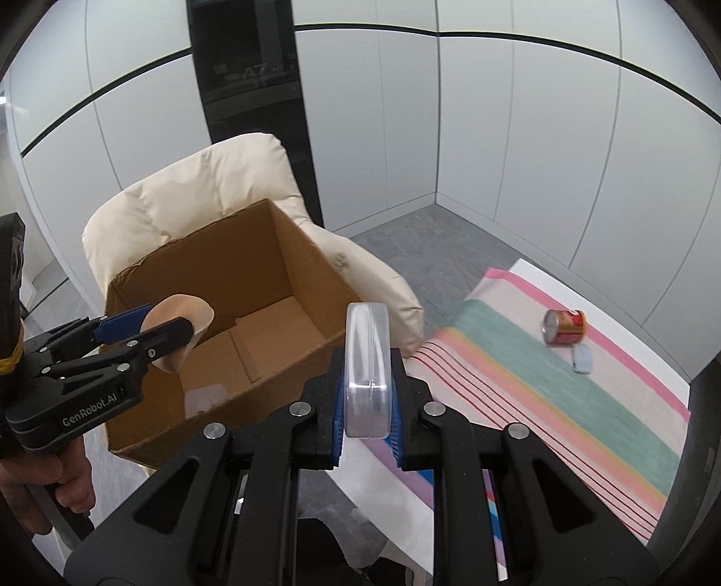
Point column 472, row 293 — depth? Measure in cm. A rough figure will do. about 49cm
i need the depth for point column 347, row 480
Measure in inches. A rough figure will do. about 11in
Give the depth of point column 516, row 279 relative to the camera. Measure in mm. about 481mm
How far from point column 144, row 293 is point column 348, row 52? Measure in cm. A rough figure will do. about 108cm
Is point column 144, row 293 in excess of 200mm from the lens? yes
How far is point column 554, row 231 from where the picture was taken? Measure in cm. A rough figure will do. about 100cm
